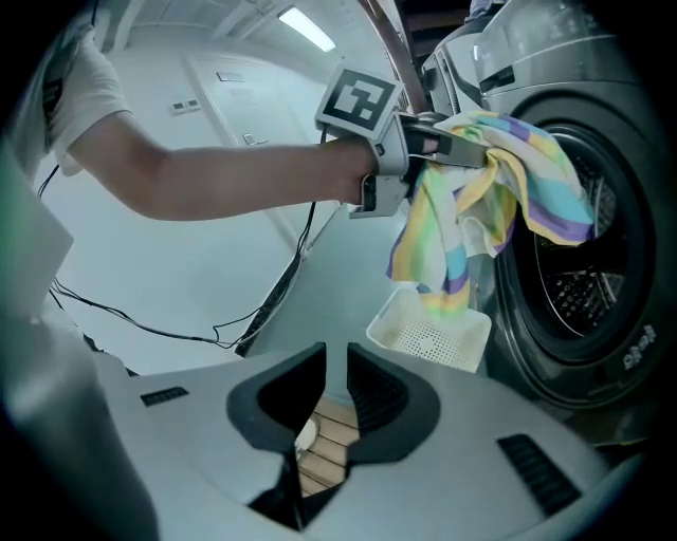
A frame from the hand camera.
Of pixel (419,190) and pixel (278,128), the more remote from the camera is pixel (278,128).
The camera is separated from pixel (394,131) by 0.11 m.
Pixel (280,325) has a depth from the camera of 0.96 m.
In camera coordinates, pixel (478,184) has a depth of 0.13 m.
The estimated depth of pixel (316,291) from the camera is 1.08 m.
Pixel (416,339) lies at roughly 0.57 m from the camera.
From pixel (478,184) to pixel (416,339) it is 0.60 m.
